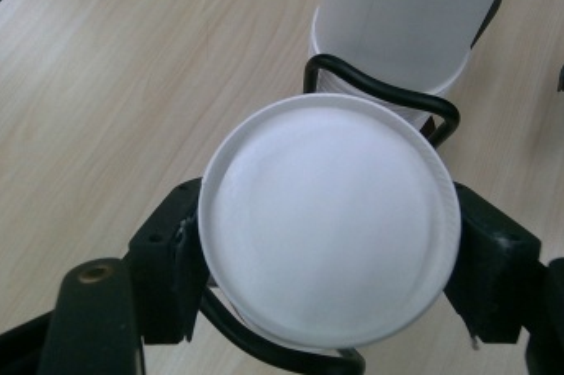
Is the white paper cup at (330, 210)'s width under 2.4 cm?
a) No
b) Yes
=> a)
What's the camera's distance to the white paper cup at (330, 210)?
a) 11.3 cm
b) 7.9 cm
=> b)
